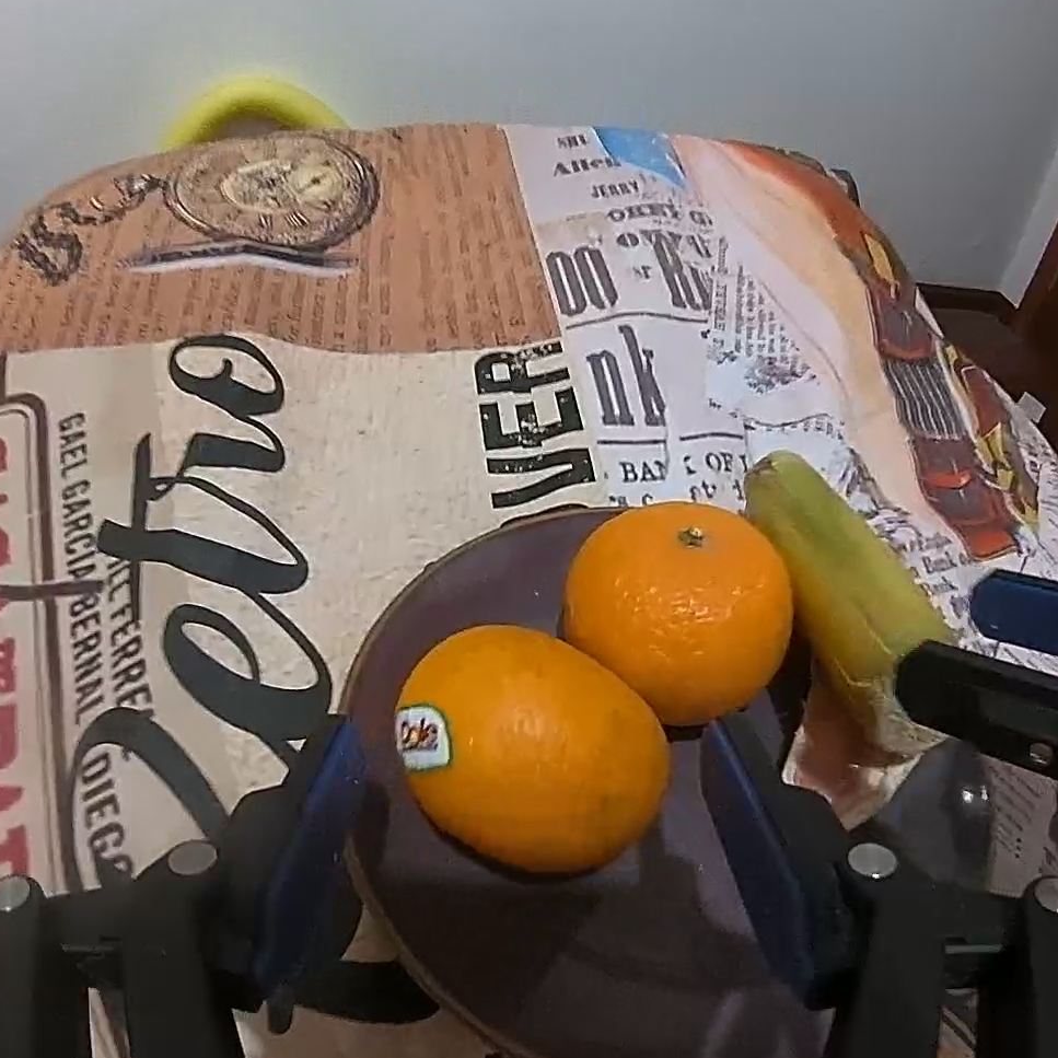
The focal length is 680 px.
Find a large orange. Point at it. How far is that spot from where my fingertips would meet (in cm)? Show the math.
Where the fingertips would meet: at (535, 729), depth ≈ 13.1 cm
Large orange: at (676, 592), depth ≈ 16.9 cm
Ahead = object depth - fingertip depth = 16.9 - 13.1 = 3.8 cm
Right of the fingertips ≈ 3.6 cm
Down from the fingertips ≈ -2.5 cm
Straight-line distance = √(ahead² + right² + down²) = √(3.8² + 3.6² + (-2.5)²) = 5.8 cm
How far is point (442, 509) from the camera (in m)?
0.25
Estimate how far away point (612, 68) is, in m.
0.96
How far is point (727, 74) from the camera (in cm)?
100.7
